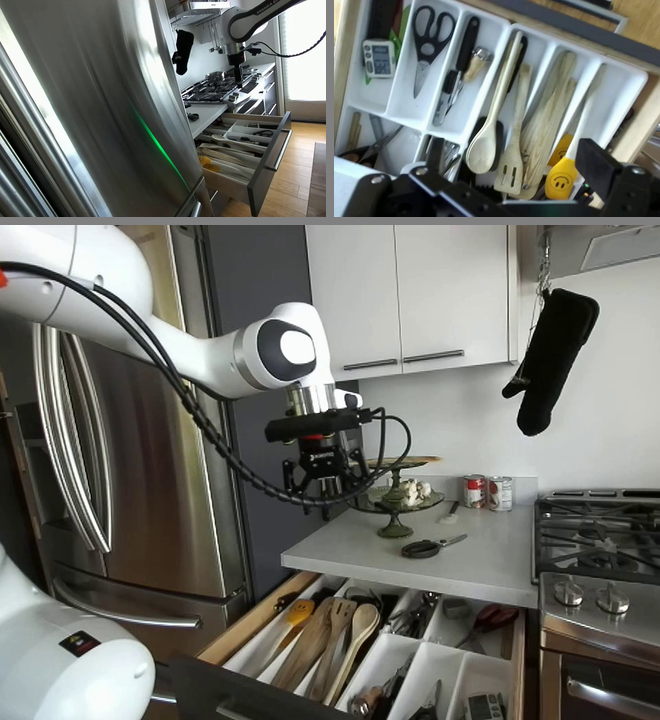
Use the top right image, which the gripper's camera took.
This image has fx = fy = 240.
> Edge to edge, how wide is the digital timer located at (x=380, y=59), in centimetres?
Approx. 6.4 cm
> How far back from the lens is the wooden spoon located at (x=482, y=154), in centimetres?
Approx. 51.6 cm
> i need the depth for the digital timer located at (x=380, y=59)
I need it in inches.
Approx. 20.4 in
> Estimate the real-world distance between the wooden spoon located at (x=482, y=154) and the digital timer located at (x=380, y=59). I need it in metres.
Approx. 0.295 m
